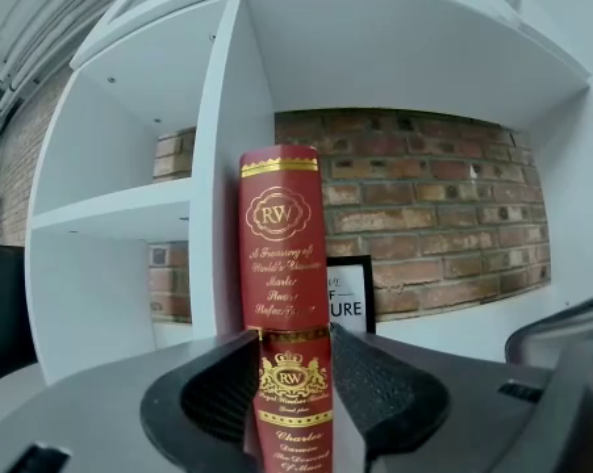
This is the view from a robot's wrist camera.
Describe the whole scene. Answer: A dark gripper is around a tall red book spine with gold lettering, in front of a white shelving unit. Behind the shelves is a brick wall, and a black-framed sign with printed words is partly hidden behind the spine.
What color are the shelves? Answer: White
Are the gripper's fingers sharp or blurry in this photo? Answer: Blurry
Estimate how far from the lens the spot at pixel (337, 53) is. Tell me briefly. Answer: Roughly 0.233 meters from the viewpoint.
